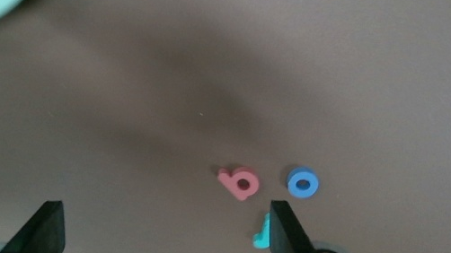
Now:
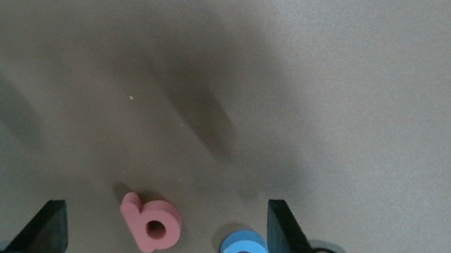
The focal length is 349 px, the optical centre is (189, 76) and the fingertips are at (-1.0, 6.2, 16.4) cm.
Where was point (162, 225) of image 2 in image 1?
[246, 180]
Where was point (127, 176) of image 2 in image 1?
[215, 159]
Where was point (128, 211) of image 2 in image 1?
[223, 178]
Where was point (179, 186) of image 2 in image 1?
[248, 154]
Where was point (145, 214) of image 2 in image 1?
[234, 177]
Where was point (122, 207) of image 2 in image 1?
[219, 177]
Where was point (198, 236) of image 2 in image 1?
[270, 180]
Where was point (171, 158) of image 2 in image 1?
[236, 140]
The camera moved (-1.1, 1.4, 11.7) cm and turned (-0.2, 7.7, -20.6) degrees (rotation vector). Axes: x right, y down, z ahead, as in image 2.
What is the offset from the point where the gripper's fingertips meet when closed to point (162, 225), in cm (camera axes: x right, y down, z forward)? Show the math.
Match in image 1: (246, 180)
Lens distortion: small
Without the rotation = (246, 180) rotated by (0.2, -7.7, 20.6) degrees = (160, 183)
Disparity in y = 183 - 225 = -42 px
Pixels from centre = 183 - 76 = 107 px
Depth = (focal length * move down - pixels from centre * move ahead) / disparity = (349 * 1.4 - 107 * 11.7) / (-42) = (488.6 - 1251.9) / (-42) = -763.3 / (-42) = 18.2 cm
Right of the camera = (x - centre x) * depth / focal length = (162 - 189) * 18.2 / 349 = -1.4 cm
Down from the camera = (y - centre y) * depth / focal length = (225 - 76) * 18.2 / 349 = 7.8 cm
From the fingertips = (right, down, depth) - fingertips = (-1.4, 7.8, 18.2) - (-1.0, 6.2, 16.4) = (-0.4, 1.6, 1.8) cm
Would closing now pinch that exact spot? no
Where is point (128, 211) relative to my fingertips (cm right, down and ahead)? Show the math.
Match in image 1: (223, 178)
Lens distortion: small
Without the rotation = (223, 178) rotated by (0.2, -7.7, 20.6) degrees = (139, 174)
Disparity in y = 174 - 211 = -37 px
Pixels from centre = 174 - 76 = 98 px
Depth = (focal length * move down - pixels from centre * move ahead) / disparity = (349 * 1.4 - 98 * 11.7) / (-37) = (488.6 - 1146.6) / (-37) = -658 / (-37) = 17.8 cm
Right of the camera = (x - centre x) * depth / focal length = (128 - 189) * 17.8 / 349 = -3.1 cm
Down from the camera = (y - centre y) * depth / focal length = (211 - 76) * 17.8 / 349 = 6.9 cm
From the fingertips = (right, down, depth) - fingertips = (-3.1, 6.9, 17.8) - (-1.0, 6.2, 16.4) = (-2.1, 0.7, 1.4) cm
Would closing now pinch that exact spot? maybe
